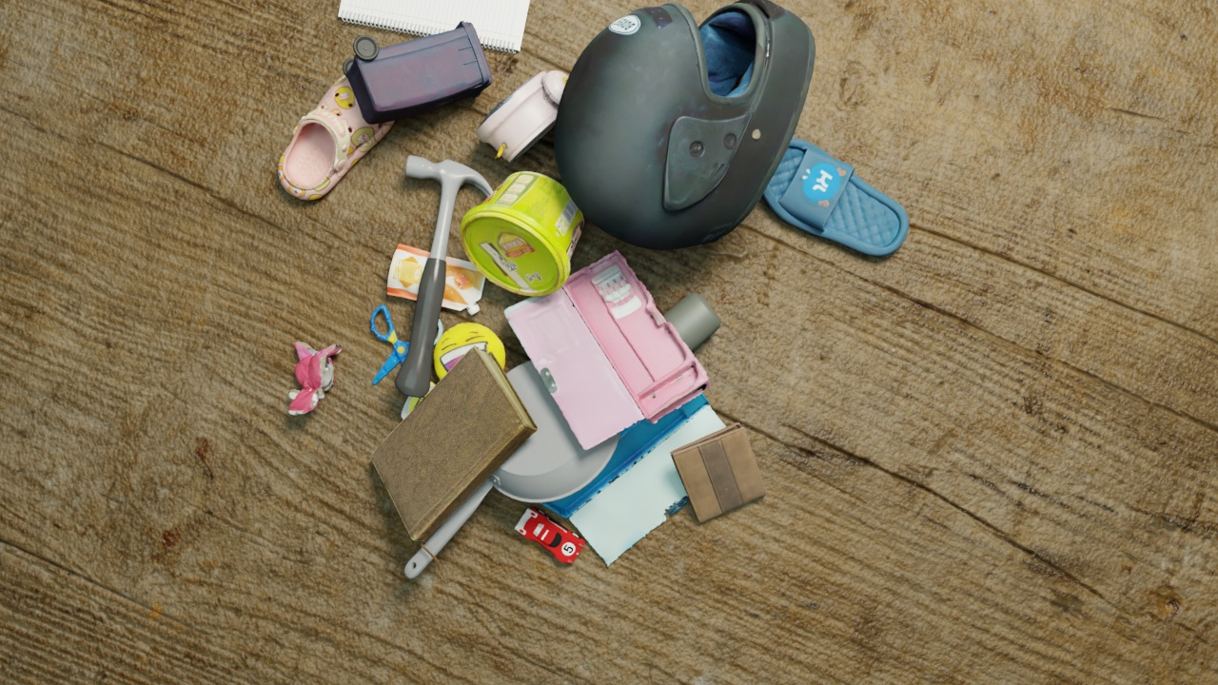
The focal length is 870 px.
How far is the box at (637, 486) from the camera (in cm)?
113.5
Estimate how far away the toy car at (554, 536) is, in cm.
114.8
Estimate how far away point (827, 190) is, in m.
1.091
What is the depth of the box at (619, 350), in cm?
108.4
